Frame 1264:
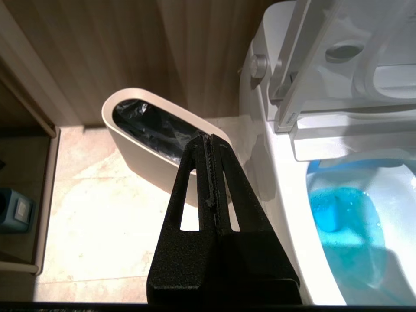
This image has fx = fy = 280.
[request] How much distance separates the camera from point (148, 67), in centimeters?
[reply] 73.7 centimeters or so.
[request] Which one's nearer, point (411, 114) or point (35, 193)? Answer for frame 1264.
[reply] Pretty sure it's point (411, 114).
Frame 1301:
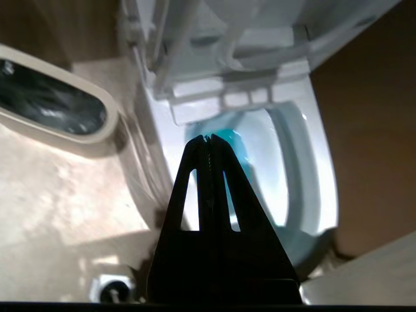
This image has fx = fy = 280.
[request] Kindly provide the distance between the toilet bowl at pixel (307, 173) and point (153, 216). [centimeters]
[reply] Roughly 48.8 centimeters.
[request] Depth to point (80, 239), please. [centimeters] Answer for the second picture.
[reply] Maybe 81.4 centimeters.
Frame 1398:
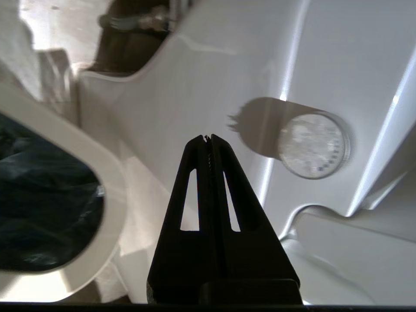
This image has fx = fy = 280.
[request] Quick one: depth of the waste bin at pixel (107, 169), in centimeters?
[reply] It's roughly 27.6 centimeters from the lens.
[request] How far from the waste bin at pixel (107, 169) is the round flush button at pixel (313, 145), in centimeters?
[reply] They're about 19.0 centimeters apart.
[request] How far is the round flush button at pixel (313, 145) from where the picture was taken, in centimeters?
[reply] Around 19.5 centimeters.
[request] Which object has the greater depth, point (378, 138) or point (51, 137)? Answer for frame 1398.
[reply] Point (51, 137) is the more distant one.
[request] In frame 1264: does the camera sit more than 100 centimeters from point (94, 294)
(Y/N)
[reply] N
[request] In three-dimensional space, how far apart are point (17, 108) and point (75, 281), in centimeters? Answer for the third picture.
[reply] roughly 16.6 centimeters
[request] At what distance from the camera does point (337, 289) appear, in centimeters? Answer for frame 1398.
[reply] Estimated at 22.7 centimeters.
